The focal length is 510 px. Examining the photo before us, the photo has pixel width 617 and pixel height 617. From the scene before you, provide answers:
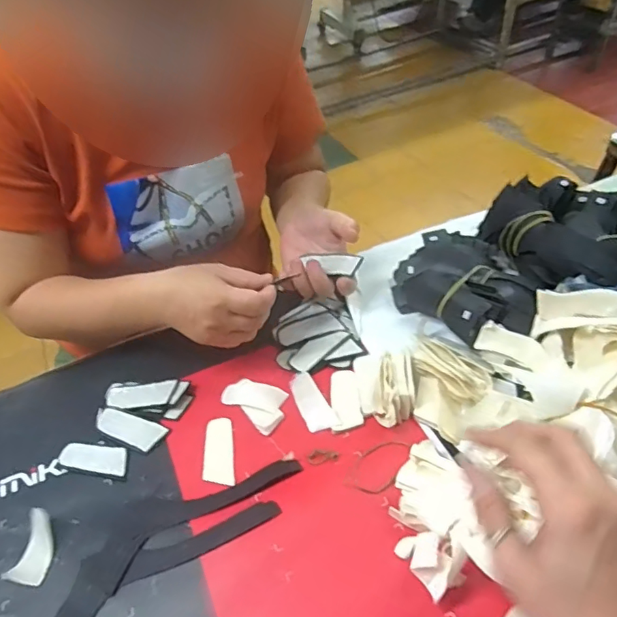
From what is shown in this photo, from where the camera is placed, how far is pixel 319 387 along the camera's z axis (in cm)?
50.6

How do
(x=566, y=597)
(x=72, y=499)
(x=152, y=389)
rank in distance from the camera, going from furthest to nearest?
(x=152, y=389), (x=72, y=499), (x=566, y=597)

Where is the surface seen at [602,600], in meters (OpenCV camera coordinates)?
(0.134, 0.134, 0.241)

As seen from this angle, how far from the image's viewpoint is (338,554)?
15.82 inches

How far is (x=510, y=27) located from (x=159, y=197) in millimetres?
2388

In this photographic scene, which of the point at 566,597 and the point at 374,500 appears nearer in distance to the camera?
the point at 566,597

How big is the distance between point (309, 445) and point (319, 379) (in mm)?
71

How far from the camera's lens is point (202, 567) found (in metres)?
0.391

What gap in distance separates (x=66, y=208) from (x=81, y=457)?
0.257m

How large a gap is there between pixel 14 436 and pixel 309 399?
0.298 meters

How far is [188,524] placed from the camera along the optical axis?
420 millimetres

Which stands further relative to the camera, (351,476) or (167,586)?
(351,476)

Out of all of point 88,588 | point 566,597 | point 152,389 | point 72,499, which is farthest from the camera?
point 152,389

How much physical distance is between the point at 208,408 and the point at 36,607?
215 millimetres

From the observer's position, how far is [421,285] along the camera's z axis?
545 millimetres

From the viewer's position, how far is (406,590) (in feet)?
1.244

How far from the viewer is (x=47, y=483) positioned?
45.6 centimetres

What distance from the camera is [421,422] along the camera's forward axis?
0.478m

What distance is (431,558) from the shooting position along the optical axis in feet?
1.217

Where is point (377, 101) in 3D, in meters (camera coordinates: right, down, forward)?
(0.317, -0.970, 2.518)

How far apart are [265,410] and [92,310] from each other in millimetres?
202

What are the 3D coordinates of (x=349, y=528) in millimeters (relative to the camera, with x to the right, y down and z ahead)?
(33, 179, 414)

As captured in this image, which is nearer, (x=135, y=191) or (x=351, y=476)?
(x=351, y=476)
